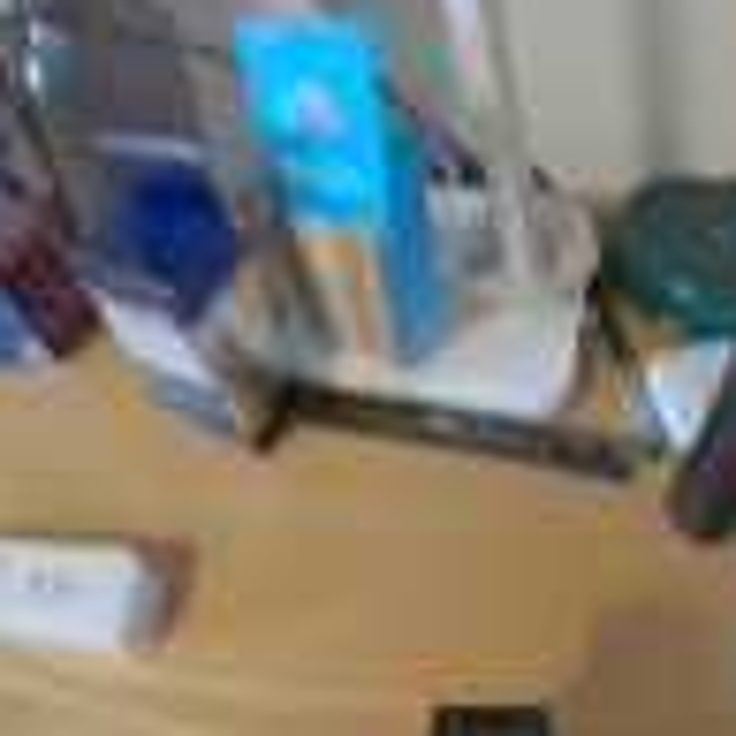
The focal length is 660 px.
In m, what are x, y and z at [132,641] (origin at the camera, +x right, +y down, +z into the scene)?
(-0.102, 0.107, 0.249)

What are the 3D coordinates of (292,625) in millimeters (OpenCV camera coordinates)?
(-33, 103, 256)

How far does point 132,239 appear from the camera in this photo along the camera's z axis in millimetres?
247

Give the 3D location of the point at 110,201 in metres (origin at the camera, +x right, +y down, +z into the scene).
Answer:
(-0.114, -0.078, 0.270)

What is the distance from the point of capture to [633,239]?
320 mm

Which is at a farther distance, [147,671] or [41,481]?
[41,481]

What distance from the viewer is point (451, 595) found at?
254 millimetres

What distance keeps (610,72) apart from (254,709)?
0.390m

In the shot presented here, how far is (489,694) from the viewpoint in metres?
0.226

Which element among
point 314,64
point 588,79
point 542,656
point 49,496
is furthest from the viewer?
point 588,79

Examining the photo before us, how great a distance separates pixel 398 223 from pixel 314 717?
0.187 meters

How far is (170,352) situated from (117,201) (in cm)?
7.3

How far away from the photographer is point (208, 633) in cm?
26.0

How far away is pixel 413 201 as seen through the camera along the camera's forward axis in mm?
237

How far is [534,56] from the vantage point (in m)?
0.362

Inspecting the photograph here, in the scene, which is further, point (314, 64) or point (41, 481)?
point (41, 481)

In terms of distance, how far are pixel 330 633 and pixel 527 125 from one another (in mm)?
325

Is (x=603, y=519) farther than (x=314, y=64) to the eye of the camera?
Yes

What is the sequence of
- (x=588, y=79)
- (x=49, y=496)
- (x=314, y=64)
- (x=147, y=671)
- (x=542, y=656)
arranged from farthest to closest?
(x=588, y=79)
(x=49, y=496)
(x=147, y=671)
(x=542, y=656)
(x=314, y=64)

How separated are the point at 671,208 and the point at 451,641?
255mm

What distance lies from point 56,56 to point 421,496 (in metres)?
0.250

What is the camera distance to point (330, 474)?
11.76 inches

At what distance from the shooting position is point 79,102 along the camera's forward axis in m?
0.236
